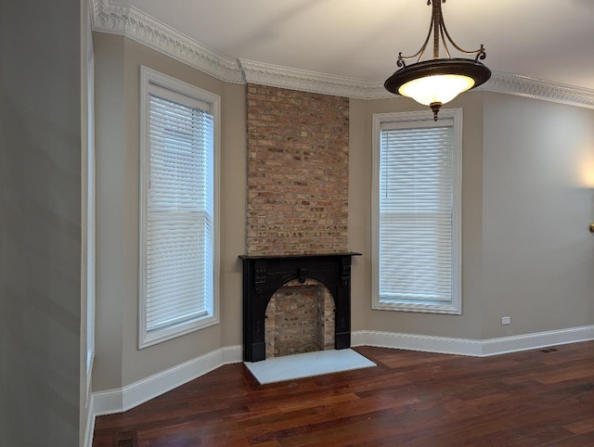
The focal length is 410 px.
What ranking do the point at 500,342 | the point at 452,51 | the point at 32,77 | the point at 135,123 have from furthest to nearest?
the point at 500,342 > the point at 452,51 > the point at 135,123 > the point at 32,77

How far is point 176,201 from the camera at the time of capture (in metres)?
3.64

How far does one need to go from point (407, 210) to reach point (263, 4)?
2707mm

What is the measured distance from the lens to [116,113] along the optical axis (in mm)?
3064

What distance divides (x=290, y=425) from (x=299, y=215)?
6.89 ft

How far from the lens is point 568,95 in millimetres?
4789

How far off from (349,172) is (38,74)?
3327mm

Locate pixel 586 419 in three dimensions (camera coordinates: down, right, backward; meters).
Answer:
(1.45, 2.14, -3.01)

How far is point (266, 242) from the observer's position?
4207 millimetres

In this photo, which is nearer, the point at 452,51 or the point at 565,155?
the point at 452,51

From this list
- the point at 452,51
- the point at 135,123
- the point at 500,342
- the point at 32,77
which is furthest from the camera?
the point at 500,342

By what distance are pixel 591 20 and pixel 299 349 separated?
3.97 m

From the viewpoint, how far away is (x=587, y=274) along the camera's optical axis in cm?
499

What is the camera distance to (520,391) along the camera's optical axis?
11.5 feet

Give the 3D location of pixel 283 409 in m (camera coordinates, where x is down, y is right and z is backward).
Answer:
(1.44, -0.10, -3.15)

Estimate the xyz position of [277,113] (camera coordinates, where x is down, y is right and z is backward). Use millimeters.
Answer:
(-1147, -208, -4242)

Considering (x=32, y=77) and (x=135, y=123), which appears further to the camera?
(x=135, y=123)

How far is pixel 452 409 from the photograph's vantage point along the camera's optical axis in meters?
3.16

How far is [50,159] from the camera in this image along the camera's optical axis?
1.78m

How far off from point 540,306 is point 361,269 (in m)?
2.14

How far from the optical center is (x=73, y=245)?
5.90 ft

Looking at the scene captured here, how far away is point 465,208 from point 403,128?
1127 mm
